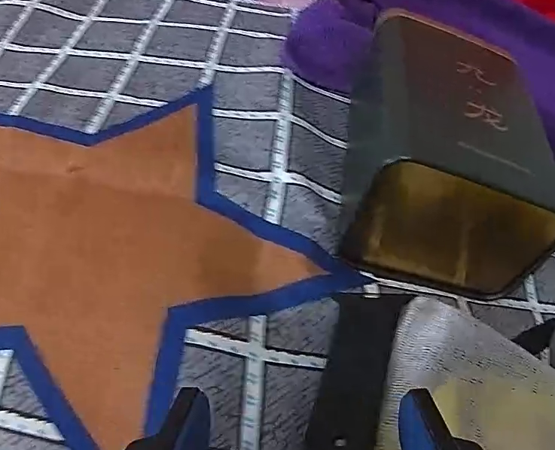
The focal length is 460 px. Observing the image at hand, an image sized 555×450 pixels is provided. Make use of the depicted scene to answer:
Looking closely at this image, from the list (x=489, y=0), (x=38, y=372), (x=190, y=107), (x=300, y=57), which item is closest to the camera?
(x=38, y=372)

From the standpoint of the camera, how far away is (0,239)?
154 millimetres

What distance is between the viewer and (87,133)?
0.19m

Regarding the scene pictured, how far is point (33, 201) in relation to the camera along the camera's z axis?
16.7 cm

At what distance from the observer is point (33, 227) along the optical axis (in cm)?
16.0

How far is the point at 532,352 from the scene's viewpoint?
0.15 m

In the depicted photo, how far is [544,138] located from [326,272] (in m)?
0.11

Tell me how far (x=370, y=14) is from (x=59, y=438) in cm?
31.7

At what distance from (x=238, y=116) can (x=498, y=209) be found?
128 mm

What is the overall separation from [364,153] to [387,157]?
3.1 cm

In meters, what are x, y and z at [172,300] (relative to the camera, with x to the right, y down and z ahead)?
(-0.036, 0.026, 0.156)

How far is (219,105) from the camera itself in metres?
0.22

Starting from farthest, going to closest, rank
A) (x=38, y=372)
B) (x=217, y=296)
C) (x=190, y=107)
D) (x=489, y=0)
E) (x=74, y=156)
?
(x=489, y=0), (x=190, y=107), (x=74, y=156), (x=217, y=296), (x=38, y=372)

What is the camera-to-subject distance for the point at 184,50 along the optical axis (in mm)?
248

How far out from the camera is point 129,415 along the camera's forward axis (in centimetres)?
12.9

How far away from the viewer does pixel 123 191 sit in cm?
17.9

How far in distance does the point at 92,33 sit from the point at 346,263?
0.20 metres

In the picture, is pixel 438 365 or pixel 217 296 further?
pixel 217 296

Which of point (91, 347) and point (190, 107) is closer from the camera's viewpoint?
point (91, 347)

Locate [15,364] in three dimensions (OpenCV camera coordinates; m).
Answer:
(-0.087, 0.043, 0.129)

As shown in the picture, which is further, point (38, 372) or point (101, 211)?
point (101, 211)

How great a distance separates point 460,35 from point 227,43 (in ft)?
0.43

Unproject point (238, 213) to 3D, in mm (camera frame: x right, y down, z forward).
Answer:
(-16, -5, 184)
